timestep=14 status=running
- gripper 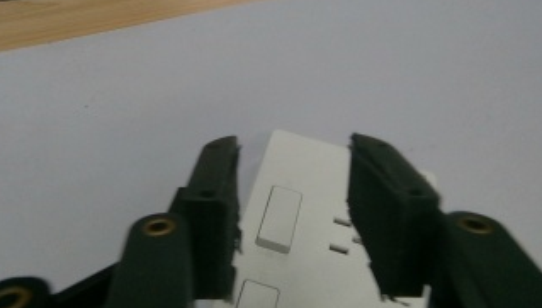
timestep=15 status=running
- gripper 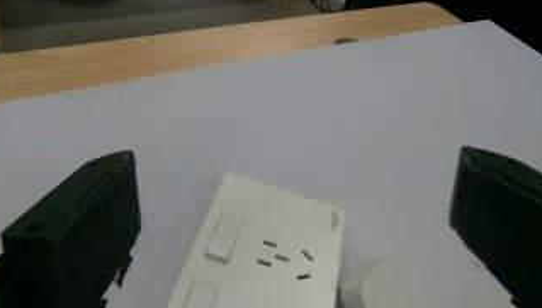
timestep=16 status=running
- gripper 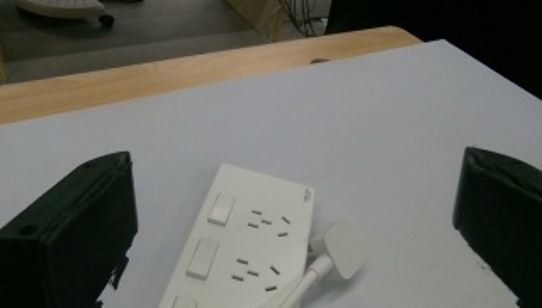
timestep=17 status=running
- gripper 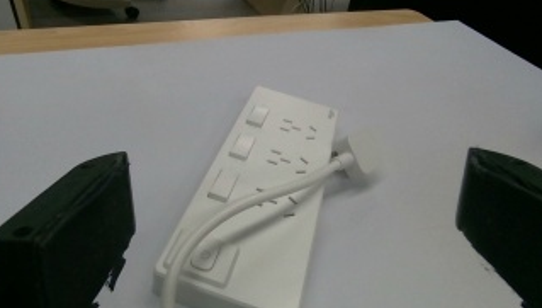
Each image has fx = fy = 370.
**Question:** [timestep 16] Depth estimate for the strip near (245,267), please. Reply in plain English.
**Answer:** Estimated at 255 millimetres.

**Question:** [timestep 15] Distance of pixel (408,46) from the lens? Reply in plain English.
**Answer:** I'd estimate 466 millimetres.

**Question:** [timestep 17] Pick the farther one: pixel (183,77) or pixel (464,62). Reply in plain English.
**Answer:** Pixel (464,62).

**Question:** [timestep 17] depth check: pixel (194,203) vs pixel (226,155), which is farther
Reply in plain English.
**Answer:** Pixel (226,155) is more distant.

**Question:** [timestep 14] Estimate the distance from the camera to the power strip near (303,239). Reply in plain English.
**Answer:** 156 millimetres from the camera.

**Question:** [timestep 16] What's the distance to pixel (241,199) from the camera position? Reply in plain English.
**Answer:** The camera is 296 millimetres from pixel (241,199).

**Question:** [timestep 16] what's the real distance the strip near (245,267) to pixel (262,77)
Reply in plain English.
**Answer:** Estimated: 283 millimetres.

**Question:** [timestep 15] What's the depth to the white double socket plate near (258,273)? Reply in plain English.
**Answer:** I'd estimate 208 millimetres.

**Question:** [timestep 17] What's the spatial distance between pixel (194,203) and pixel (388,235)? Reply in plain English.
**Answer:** roughly 152 millimetres

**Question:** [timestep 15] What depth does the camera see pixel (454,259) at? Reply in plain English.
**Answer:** That's 269 millimetres.

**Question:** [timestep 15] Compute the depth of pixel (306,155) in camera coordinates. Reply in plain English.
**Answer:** The camera is 309 millimetres from pixel (306,155).

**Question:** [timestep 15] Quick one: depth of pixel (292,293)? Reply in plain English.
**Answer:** That's 204 millimetres.

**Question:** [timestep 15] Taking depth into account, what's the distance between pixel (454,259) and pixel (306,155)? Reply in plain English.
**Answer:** I'd say 132 millimetres.

